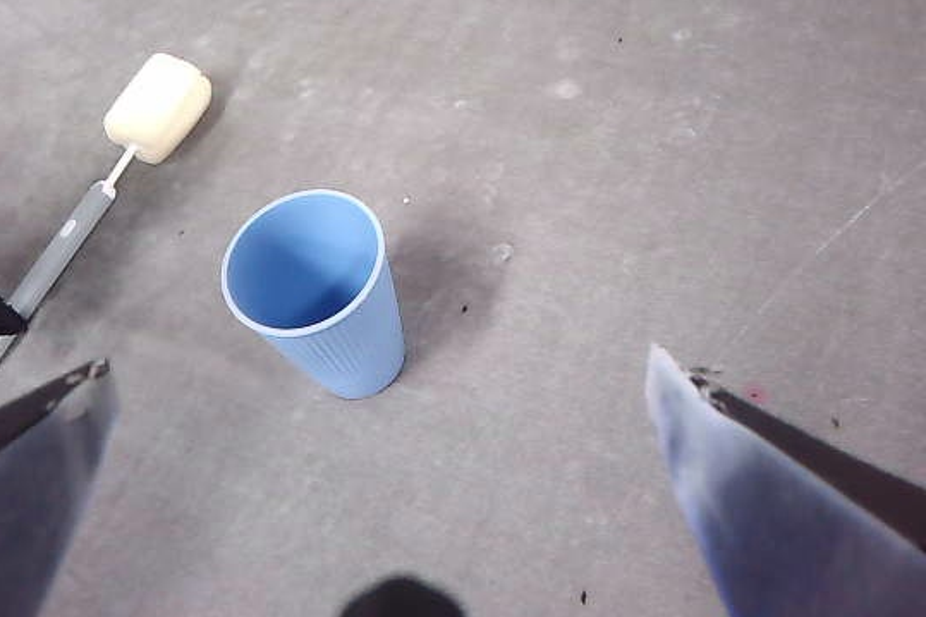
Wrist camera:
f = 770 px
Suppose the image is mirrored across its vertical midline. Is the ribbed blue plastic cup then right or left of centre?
Right
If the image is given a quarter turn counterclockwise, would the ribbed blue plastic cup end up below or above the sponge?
Above
